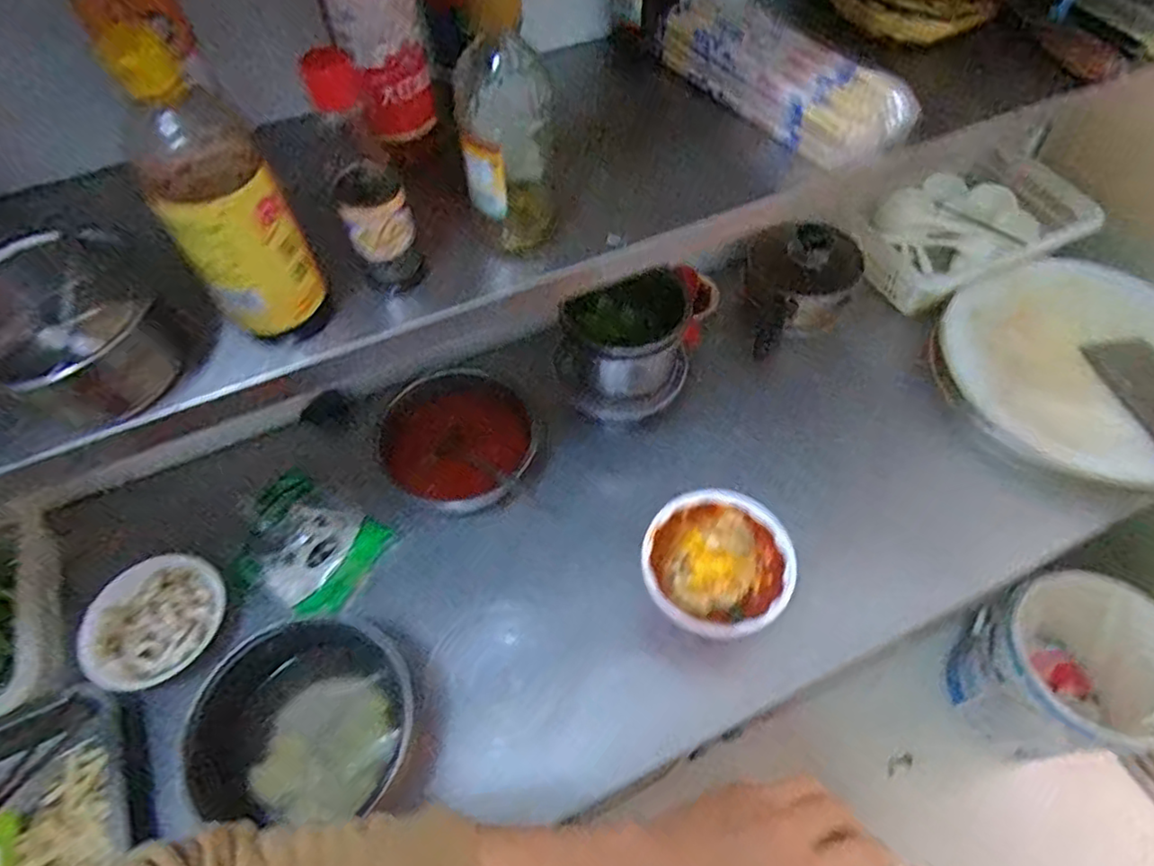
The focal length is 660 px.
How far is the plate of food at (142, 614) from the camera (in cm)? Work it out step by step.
Edges: (81, 622), (222, 622)
Real size ≈ 15.9 cm
Apparent size = 222 - 81 = 141 px
Depth = focal length * real size / apparent size = 660 * 15.9 / 141 = 74.4 cm
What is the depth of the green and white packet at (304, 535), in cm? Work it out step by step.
Edges: (245, 503), (363, 584)
Real size ≈ 17.3 cm
Apparent size = sqrt((363 - 245)^2 + (584 - 503)^2) = 143 px
Depth = focal length * real size / apparent size = 660 * 17.3 / 143 = 79.8 cm
